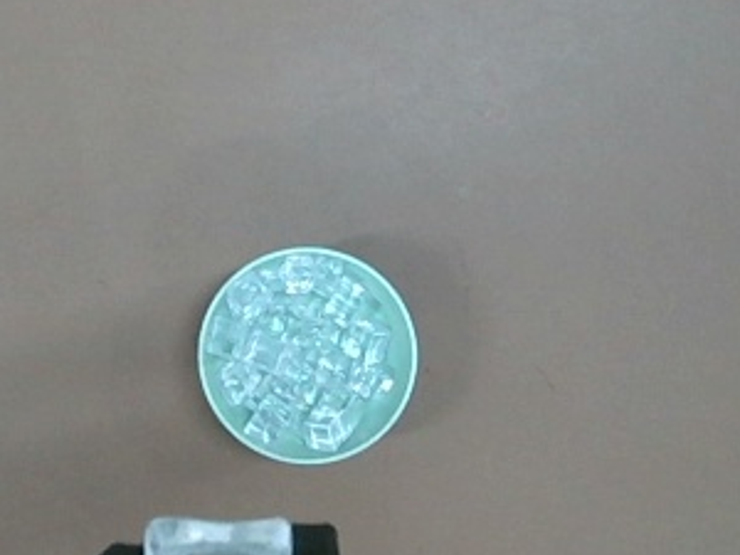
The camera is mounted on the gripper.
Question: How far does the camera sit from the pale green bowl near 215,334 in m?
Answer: ~0.590 m

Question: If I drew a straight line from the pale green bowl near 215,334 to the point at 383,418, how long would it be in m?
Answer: ~0.116 m

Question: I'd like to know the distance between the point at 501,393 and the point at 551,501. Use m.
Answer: ~0.080 m

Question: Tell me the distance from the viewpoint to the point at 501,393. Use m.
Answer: ~0.648 m

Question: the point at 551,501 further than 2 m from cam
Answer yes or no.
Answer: no

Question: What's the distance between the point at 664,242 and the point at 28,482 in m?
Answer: ~0.455 m

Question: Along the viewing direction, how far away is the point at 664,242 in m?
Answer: ~0.642 m

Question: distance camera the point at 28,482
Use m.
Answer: ~0.642 m

